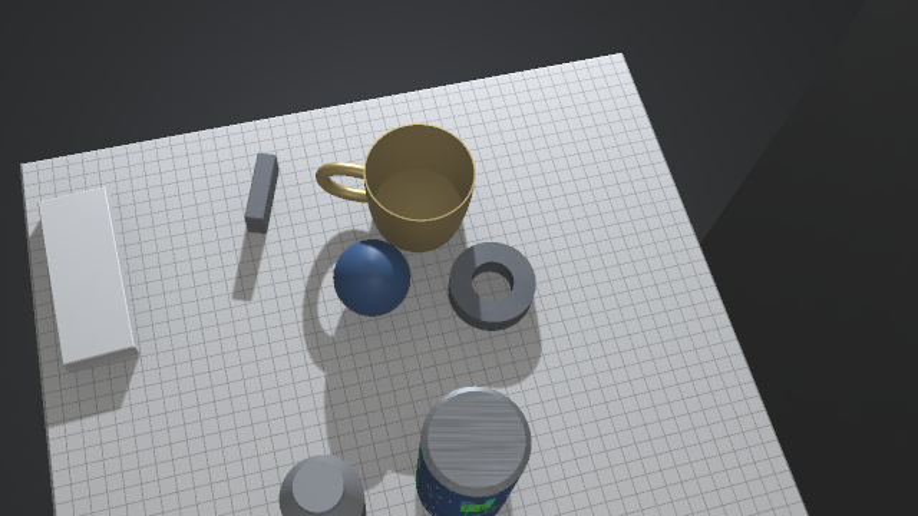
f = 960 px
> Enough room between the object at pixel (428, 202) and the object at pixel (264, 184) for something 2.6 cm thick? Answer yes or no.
yes
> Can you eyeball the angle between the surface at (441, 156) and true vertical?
approximately 6°
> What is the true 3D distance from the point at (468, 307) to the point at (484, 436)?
approximately 16.0 cm
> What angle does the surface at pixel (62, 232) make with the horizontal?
approximately 0°
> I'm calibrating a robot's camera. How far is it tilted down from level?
approximately 65°
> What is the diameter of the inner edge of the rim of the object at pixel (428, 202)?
approximately 7.9 cm
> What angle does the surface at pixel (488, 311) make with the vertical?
approximately 90°
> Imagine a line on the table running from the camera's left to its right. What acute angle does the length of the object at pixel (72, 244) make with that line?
approximately 73°
